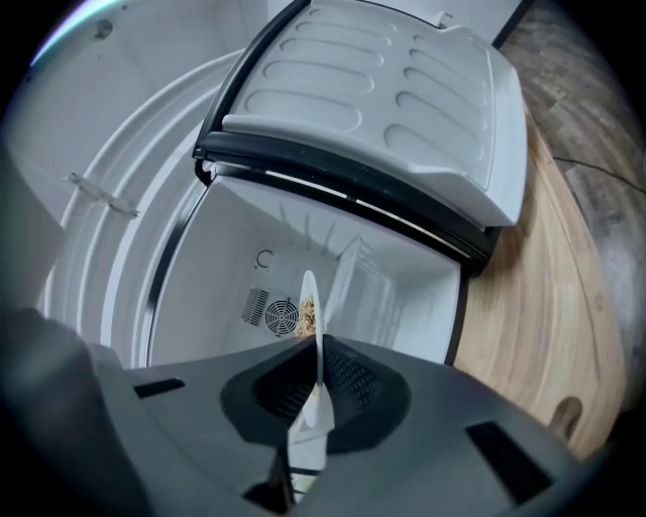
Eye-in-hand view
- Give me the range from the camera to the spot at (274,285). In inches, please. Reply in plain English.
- From the viewpoint of this photo, the spot at (274,285) is 14.4 inches away.
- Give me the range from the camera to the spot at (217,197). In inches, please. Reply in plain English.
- From the viewpoint of this photo, the spot at (217,197) is 7.7 inches away.
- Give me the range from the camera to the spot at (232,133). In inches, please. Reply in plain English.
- From the viewpoint of this photo, the spot at (232,133) is 5.2 inches away.
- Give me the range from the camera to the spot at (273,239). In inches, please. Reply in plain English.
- From the viewpoint of this photo, the spot at (273,239) is 14.5 inches away.
